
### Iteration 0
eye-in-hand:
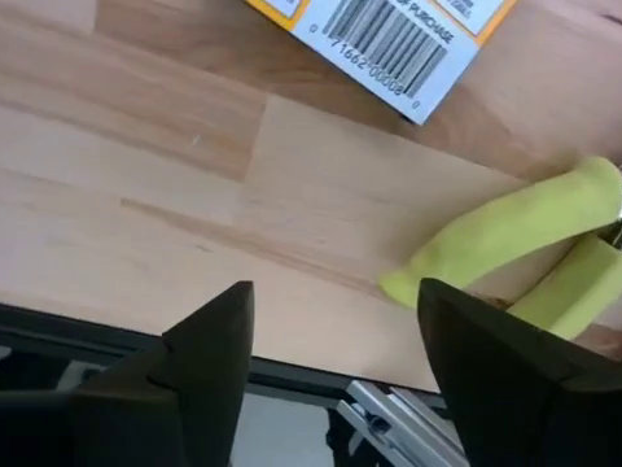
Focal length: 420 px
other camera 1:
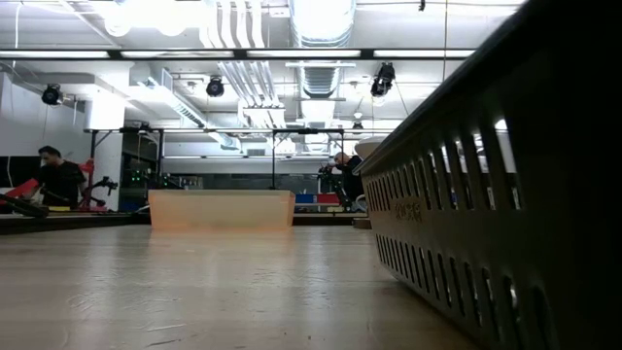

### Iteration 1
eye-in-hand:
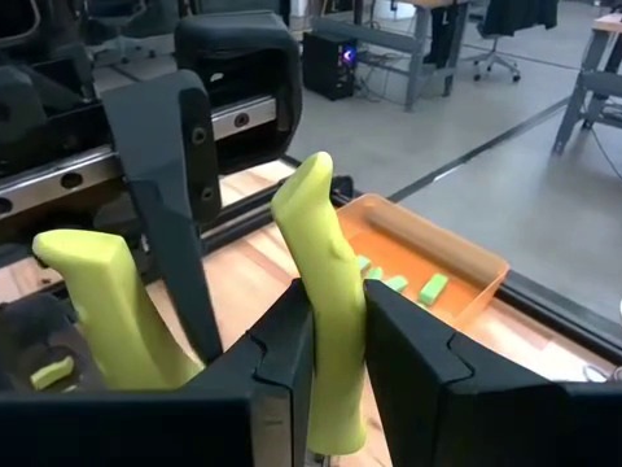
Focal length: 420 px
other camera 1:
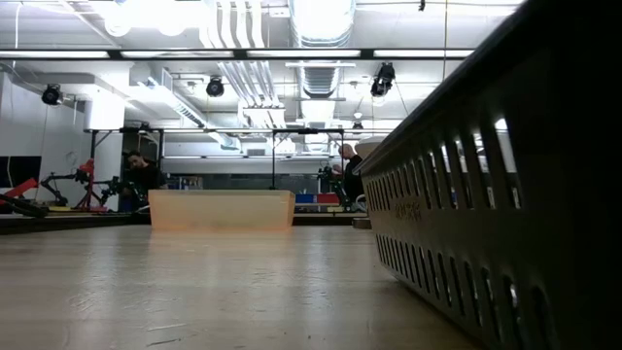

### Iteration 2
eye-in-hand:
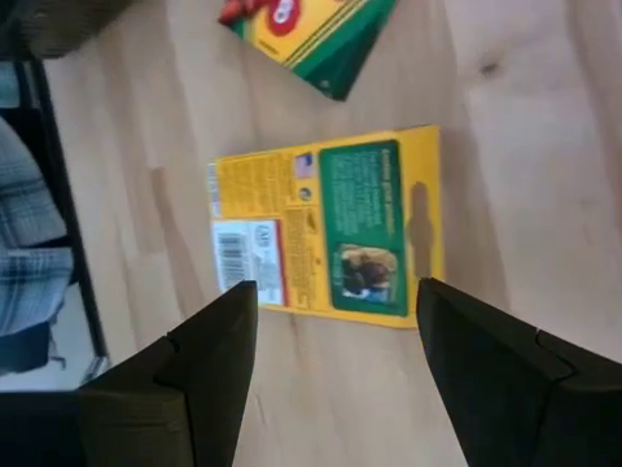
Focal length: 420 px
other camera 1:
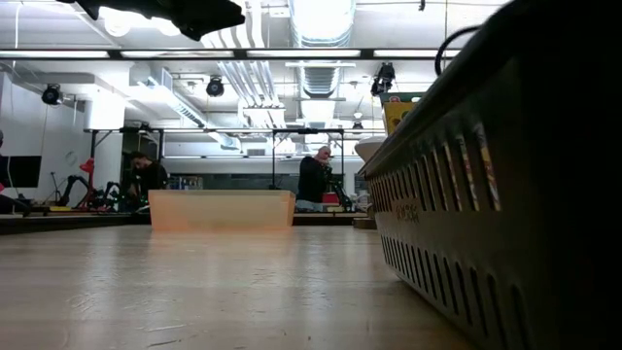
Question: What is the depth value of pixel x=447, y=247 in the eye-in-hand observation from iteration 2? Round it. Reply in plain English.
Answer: It's about 15 cm away.

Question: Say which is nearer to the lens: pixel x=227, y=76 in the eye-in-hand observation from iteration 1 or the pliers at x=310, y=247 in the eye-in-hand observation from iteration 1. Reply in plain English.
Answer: The pliers at x=310, y=247 in the eye-in-hand observation from iteration 1.

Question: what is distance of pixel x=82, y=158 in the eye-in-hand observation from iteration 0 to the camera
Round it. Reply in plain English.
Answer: I'd say 12 cm.

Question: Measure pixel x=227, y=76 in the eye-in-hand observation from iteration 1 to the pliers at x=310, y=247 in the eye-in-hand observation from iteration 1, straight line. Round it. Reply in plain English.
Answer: Just about 9 cm.

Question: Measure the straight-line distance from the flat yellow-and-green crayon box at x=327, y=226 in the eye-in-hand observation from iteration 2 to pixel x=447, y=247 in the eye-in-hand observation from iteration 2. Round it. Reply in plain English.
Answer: Just about 5 cm.

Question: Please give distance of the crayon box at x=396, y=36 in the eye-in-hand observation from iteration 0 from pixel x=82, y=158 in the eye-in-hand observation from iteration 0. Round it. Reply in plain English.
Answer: About 9 cm apart.

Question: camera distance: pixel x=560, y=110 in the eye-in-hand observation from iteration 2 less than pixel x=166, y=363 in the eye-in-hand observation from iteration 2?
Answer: no

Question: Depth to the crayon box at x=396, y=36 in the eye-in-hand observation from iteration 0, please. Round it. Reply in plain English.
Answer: Around 10 cm.

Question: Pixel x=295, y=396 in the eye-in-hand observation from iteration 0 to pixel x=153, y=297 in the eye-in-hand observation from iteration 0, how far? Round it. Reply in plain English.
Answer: Around 7 cm, point to point.

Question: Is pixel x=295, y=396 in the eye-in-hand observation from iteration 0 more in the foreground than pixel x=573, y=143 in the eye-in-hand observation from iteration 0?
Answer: no

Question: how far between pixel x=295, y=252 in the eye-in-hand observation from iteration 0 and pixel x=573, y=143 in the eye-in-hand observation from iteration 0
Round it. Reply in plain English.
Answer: They're about 9 cm apart.

